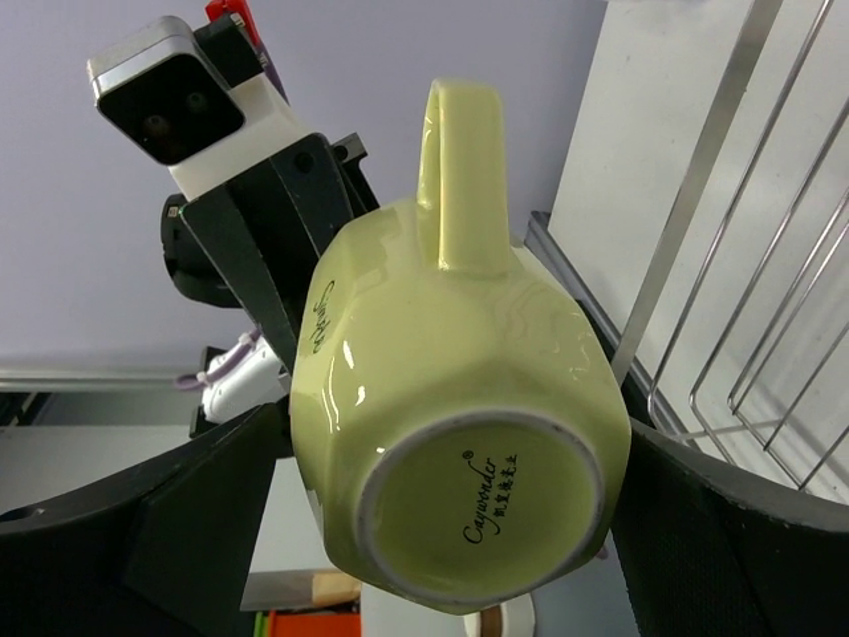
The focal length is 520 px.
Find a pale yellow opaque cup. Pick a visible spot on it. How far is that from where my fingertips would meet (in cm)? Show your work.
Where the fingertips would meet: at (429, 389), depth: about 14.9 cm
Pale yellow opaque cup: at (460, 430), depth: about 8.7 cm
Ahead = object depth - fingertip depth = 8.7 - 14.9 = -6.2 cm
Right of the fingertips: about 0.6 cm
Down from the fingertips: about -0.1 cm
Total distance = sqrt(ahead^2 + right^2 + down^2) = sqrt((-6.2)^2 + 0.6^2 + (-0.1)^2) = 6.2 cm
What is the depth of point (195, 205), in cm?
19.7
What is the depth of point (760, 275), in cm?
32.3
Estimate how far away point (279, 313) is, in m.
0.19
